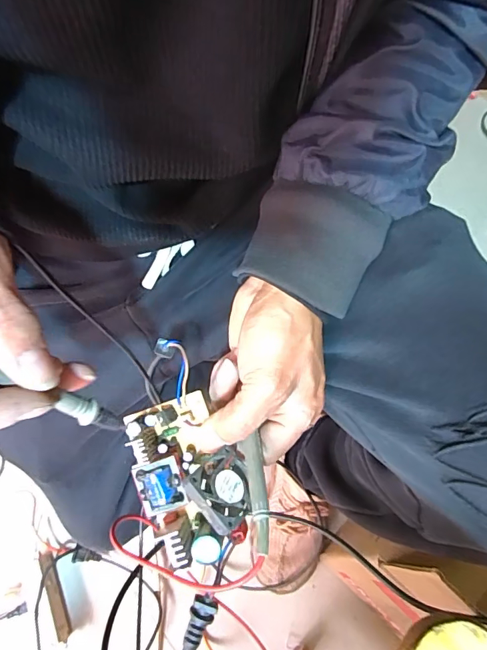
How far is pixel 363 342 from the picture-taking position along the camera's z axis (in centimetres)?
30.0

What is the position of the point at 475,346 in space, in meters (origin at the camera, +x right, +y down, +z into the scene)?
(0.134, 0.013, 0.262)

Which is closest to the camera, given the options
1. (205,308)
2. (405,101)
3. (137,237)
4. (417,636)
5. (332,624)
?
(417,636)

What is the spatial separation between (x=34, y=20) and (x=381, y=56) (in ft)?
0.62

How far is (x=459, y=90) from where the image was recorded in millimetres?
286

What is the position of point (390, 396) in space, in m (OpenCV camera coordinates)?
(0.091, 0.044, 0.277)

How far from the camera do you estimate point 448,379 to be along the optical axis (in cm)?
25.6

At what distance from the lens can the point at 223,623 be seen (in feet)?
2.08

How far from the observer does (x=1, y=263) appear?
19.6 cm

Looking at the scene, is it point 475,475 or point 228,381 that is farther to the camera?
point 228,381

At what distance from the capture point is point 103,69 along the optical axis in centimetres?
23.9

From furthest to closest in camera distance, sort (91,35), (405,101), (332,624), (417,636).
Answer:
(332,624) > (405,101) > (91,35) > (417,636)

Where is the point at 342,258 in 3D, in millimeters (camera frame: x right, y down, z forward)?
(62, -42, 284)

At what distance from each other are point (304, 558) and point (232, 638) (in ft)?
0.51

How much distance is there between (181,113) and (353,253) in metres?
0.14

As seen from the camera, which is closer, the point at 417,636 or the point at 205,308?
the point at 417,636

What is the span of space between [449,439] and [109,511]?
400 mm

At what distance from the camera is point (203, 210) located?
0.32 meters

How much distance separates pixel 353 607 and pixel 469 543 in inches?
18.23

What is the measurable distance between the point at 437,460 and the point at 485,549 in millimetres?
72

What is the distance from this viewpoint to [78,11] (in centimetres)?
19.9

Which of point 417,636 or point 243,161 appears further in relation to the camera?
point 243,161

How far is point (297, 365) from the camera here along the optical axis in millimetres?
275
